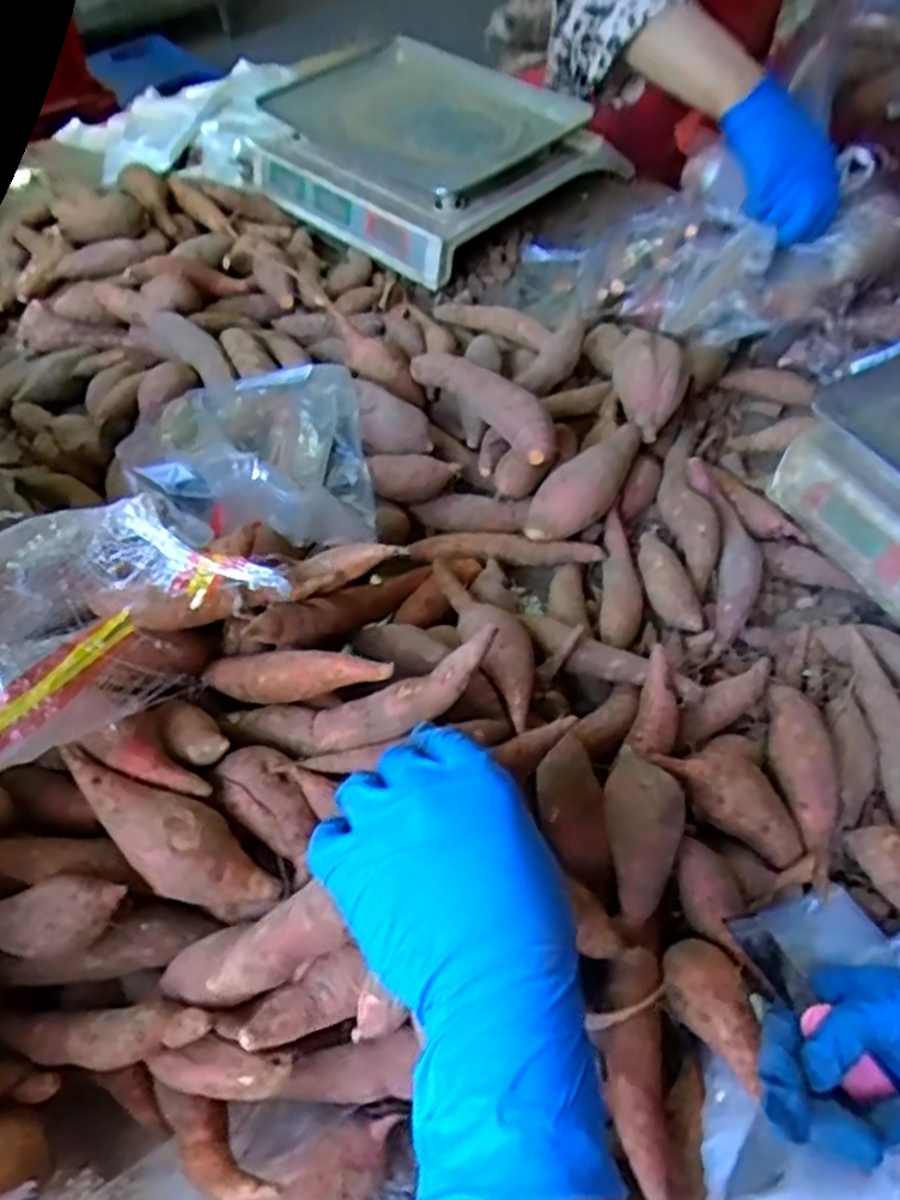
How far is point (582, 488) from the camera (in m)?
0.596
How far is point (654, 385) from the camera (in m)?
0.639
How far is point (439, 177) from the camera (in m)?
0.872
